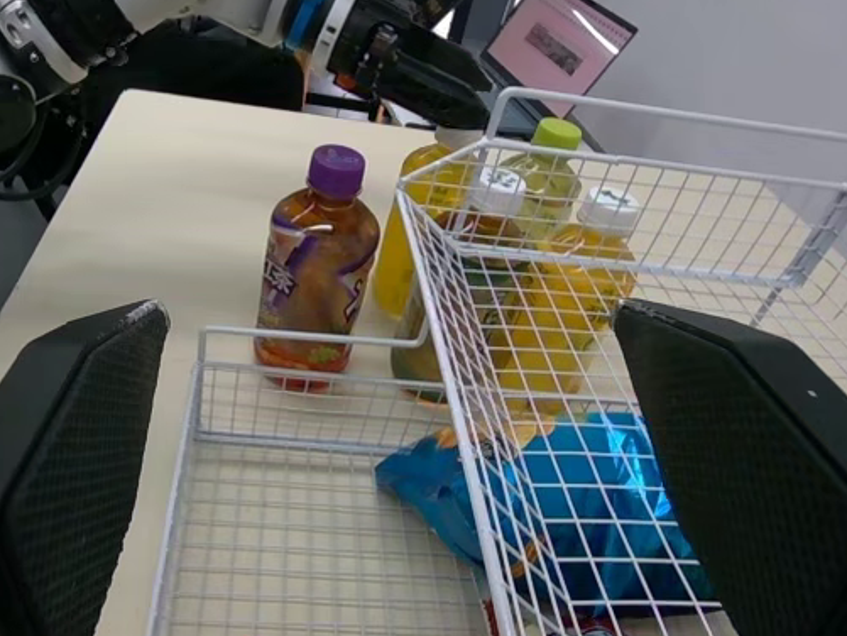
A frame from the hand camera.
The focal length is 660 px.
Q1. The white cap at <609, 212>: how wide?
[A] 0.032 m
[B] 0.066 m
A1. A

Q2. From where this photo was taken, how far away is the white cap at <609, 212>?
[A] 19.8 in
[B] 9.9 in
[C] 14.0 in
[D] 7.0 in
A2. C

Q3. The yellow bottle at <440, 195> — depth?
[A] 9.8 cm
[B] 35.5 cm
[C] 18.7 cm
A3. B

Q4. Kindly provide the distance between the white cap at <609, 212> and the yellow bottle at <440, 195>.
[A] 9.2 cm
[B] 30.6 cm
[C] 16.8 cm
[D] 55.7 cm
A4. A

